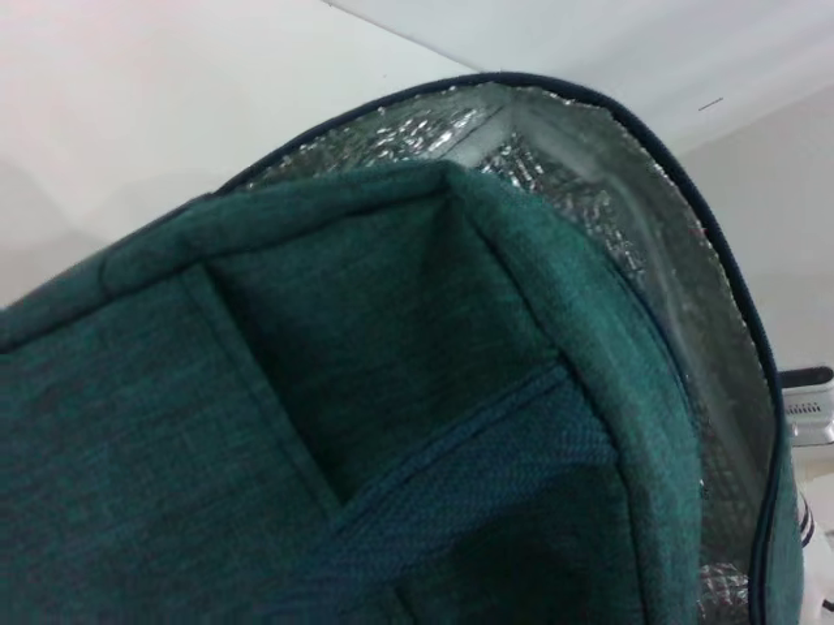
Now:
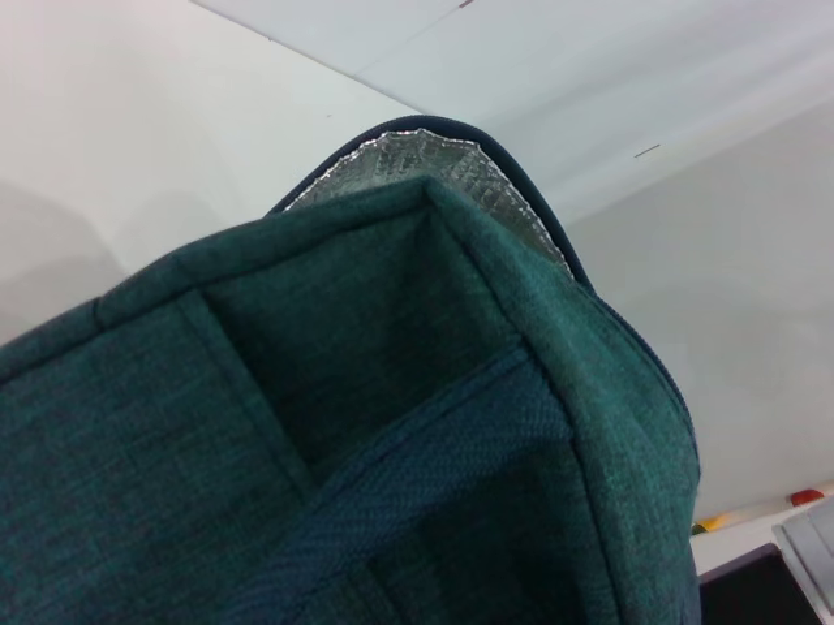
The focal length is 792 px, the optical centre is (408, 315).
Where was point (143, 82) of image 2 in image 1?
[214, 48]
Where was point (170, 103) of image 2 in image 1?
[237, 67]
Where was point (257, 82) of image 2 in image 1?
[316, 45]
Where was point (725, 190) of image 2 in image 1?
[792, 145]
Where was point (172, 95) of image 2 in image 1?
[239, 60]
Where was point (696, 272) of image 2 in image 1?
[761, 229]
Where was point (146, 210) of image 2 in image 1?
[217, 164]
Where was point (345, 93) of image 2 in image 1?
[401, 53]
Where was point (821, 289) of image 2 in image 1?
out of view
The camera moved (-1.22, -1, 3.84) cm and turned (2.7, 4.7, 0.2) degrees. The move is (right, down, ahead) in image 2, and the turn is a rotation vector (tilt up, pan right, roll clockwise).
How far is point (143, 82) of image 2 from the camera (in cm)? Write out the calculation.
In image 1: (214, 48)
Lens distortion: small
Without the rotation = (214, 48) rotated by (-2.7, -4.7, -0.2) degrees = (146, 84)
Shift in x = 146 − 143 = 3 px, too small to triangulate
Depth ≈ 41.2 cm
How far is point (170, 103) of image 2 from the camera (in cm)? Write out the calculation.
In image 1: (237, 67)
Lens distortion: small
Without the rotation = (237, 67) rotated by (-2.7, -4.7, -0.2) degrees = (170, 103)
Shift in x = 170 − 170 = 0 px, too small to triangulate
Depth ≈ 42.4 cm
